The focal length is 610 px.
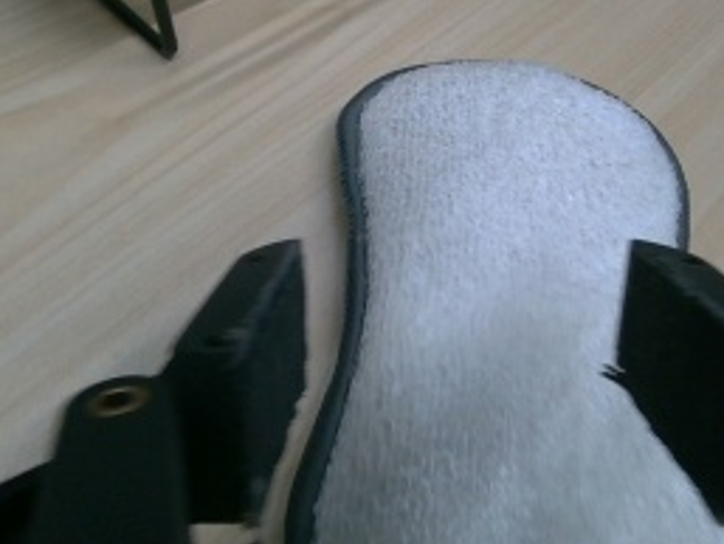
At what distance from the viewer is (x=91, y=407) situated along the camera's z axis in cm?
6.7

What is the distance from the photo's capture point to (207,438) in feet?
0.234

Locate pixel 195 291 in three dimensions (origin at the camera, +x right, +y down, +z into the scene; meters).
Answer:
(-0.040, 0.005, 0.151)

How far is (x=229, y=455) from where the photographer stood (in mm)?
71

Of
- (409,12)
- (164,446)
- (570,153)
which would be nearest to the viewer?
(164,446)

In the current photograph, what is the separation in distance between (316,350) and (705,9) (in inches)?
8.14

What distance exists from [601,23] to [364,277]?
0.142 meters

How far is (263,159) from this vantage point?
0.171 metres

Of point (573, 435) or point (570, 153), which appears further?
point (570, 153)

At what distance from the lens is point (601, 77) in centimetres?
20.1

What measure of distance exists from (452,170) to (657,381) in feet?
0.310

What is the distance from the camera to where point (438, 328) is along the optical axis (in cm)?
14.6

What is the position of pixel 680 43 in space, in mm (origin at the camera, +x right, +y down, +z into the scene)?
(119, -85, 215)

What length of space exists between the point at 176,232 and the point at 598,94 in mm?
134

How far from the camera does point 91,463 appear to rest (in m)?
0.059

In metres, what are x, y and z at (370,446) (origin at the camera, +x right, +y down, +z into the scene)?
(0.002, 0.038, 0.134)

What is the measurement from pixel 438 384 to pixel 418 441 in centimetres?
1.3

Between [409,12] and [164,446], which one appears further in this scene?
[409,12]

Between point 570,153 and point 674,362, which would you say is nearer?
point 674,362

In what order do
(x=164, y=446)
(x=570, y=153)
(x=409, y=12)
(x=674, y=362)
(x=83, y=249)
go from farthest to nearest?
(x=409, y=12)
(x=570, y=153)
(x=83, y=249)
(x=674, y=362)
(x=164, y=446)

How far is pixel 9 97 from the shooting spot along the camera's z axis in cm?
17.1

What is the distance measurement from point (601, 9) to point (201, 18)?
14.4 cm

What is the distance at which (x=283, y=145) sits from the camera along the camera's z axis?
17.4 centimetres
